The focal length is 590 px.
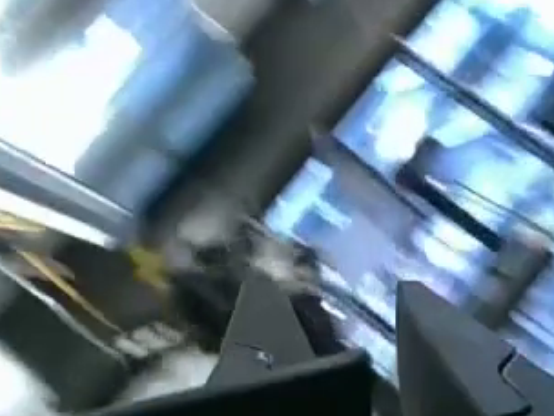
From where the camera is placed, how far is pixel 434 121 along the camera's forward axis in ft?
10.423

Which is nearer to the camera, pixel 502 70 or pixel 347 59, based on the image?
pixel 502 70

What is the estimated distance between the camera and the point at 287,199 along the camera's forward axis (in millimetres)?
3525

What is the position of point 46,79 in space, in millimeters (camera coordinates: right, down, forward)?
(-1231, -696, 3344)

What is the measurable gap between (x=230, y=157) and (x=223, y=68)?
21.62 inches

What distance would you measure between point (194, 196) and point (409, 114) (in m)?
1.420

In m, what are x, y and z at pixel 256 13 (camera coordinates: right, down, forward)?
(-0.120, -1.195, 3.661)

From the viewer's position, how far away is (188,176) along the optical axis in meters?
3.774

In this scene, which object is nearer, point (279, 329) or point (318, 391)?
point (318, 391)

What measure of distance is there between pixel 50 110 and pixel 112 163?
51.0 centimetres

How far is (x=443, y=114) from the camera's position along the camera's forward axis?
3.169m

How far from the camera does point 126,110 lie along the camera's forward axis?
3676mm

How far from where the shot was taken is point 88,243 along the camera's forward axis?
4012 millimetres

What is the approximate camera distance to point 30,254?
156.35 inches

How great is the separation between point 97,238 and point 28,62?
1158 millimetres

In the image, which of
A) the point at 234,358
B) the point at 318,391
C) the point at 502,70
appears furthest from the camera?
the point at 502,70

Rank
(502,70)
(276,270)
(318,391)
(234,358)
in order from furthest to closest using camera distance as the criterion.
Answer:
1. (502,70)
2. (276,270)
3. (234,358)
4. (318,391)

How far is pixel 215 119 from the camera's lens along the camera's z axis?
3720mm

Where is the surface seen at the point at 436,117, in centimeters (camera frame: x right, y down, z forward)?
(88.2, -49.8, 317.7)

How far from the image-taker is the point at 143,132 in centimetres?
377.8

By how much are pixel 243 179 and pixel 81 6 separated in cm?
128.2

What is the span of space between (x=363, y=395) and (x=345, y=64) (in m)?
3.528

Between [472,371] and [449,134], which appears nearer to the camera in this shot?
[472,371]
